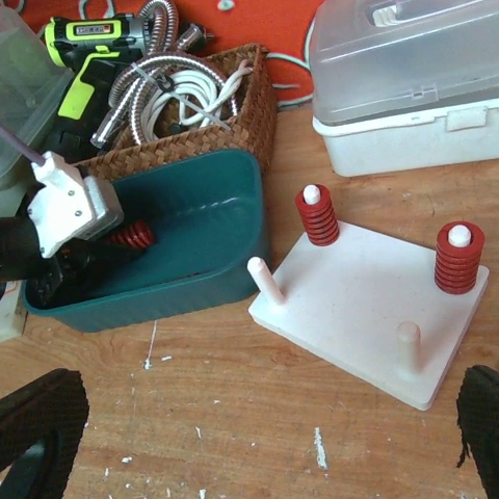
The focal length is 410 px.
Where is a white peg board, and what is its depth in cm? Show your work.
Pixel: (365, 301)
Opposite edges: (285, 258), (460, 342)
Apparent span = √((460 - 285)² + (342 - 258)²) = 194 px
Physical span ≈ 16.0 cm
Depth = focal length · physical span / apparent span = 410 · 16.0 / 194 = 33.8 cm
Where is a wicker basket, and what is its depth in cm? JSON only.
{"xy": [244, 102], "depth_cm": 41.6}
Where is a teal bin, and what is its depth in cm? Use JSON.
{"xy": [199, 218], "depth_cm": 46.0}
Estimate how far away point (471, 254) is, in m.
0.267
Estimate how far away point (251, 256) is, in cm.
33.6
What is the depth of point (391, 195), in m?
0.403
